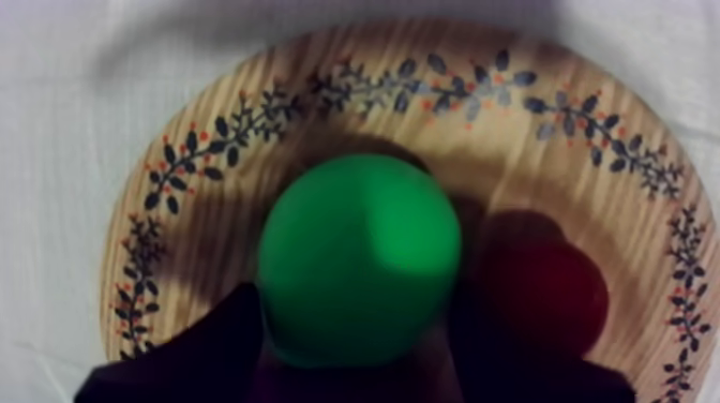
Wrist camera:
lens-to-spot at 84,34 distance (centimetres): 14.4
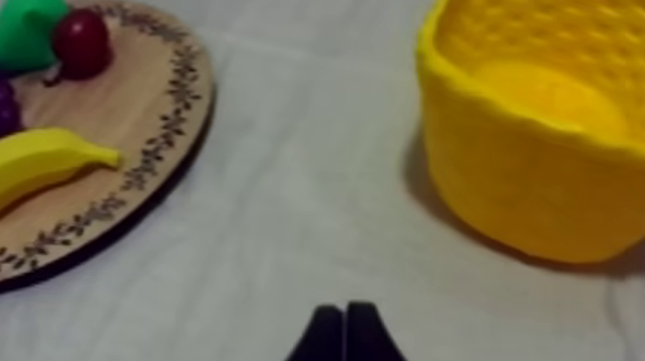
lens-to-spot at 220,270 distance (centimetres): 32.0
